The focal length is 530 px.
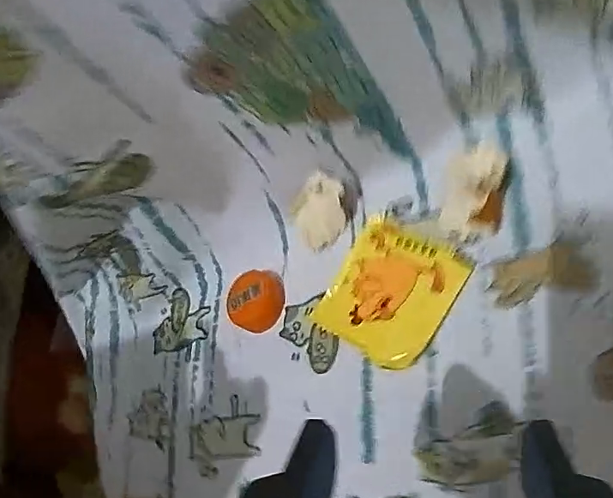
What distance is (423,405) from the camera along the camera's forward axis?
19.9cm

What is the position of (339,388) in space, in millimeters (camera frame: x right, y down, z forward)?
(14, 61, 226)

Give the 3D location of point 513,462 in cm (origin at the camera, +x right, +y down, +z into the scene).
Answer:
(7.3, 7.7, 16.8)

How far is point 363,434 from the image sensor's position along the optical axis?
210mm

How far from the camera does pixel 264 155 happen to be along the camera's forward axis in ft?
0.809

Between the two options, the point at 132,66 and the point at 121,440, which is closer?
the point at 132,66

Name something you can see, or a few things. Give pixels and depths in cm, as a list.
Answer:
- orange bottle cap (256, 301): 25.8 cm
- yellow wrapper (393, 295): 22.1 cm

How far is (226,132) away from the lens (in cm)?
23.3

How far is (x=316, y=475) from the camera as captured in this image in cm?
10.2

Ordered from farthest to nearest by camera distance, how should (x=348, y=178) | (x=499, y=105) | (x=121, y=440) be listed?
(x=121, y=440)
(x=348, y=178)
(x=499, y=105)

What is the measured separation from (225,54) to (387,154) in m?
0.093

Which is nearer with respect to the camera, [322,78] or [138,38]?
[138,38]

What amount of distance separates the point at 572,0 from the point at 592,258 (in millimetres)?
100

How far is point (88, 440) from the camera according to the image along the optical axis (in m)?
0.480

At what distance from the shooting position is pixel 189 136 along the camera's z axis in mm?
229

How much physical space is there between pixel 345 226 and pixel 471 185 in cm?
6.5

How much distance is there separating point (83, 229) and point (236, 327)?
100mm

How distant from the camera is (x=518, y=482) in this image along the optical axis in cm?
16.4
